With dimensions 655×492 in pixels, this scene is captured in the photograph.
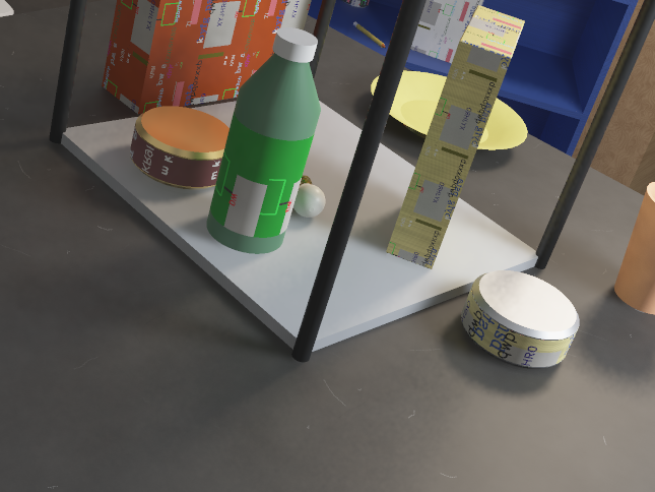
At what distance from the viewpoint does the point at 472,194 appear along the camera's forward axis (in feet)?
3.49

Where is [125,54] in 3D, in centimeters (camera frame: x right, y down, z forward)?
(-18.2, -17.3, 101.2)

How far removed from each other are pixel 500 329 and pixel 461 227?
17.1 cm

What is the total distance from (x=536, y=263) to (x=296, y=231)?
220 mm

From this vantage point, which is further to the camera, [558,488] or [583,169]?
[583,169]

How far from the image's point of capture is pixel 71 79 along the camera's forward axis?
91.0 centimetres

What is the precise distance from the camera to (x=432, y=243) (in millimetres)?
895

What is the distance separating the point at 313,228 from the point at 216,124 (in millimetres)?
123

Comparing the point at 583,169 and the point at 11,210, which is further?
the point at 583,169

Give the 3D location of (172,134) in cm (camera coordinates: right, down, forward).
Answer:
(-12.5, -9.0, 90.7)

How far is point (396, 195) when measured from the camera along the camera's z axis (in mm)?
998

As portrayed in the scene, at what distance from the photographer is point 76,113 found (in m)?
0.99

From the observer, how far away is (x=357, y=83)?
1.21 metres

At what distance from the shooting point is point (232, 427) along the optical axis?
70.2cm

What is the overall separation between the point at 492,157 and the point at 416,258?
278mm

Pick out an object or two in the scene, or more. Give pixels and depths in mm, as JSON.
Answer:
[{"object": "can", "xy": [179, 146], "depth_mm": 893}, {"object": "bottle", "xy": [267, 148], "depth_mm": 808}]

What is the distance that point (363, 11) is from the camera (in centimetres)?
246.2
